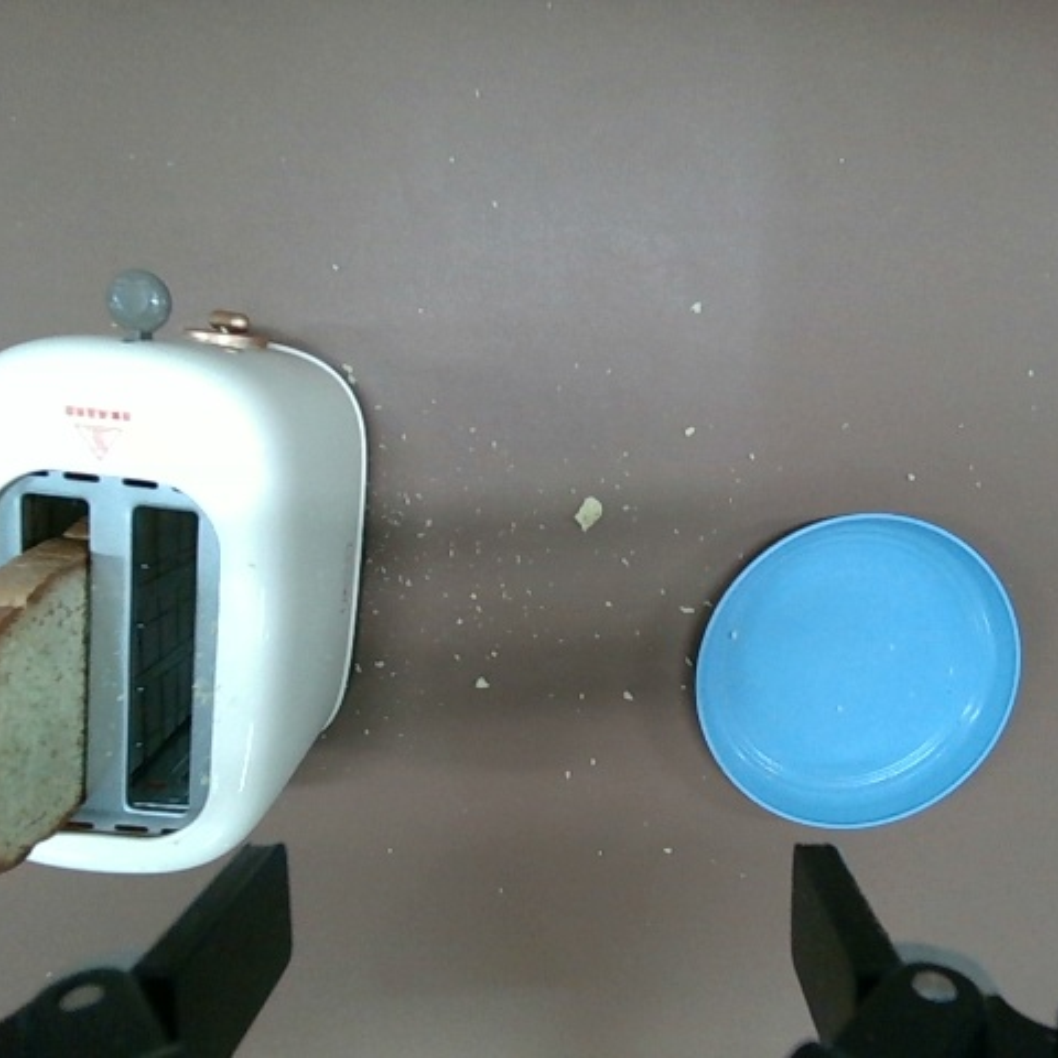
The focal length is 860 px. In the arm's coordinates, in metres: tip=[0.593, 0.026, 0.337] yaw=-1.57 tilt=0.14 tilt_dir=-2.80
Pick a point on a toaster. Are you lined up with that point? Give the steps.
Toaster: pixel (274, 530)
Spot straight below the gripper: (550, 514)
Error right in the picture ≈ -0.108 m
Error up in the picture ≈ 0.028 m
Picture right, in the arm's axes = (cos(yaw), sin(yaw)) = (cos(-1.57), sin(-1.57)) = (0.001, -1.000)
Picture up, in the arm's axes = (-sin(yaw), cos(yaw)) = (1.000, 0.001)
Move = error right × picture right + error up × picture up = -0.108 × (0.001, -1.000) + 0.028 × (1.000, 0.001) = (0.028, 0.108) m
Target = tip + move = (0.593, 0.026) + (0.028, 0.108) = (0.621, 0.134) m
Distance to move = √(0.028² + 0.108²) = 0.112 m
Lined up (within 0.02 m)? 0.112 ≥ 0.02, so no
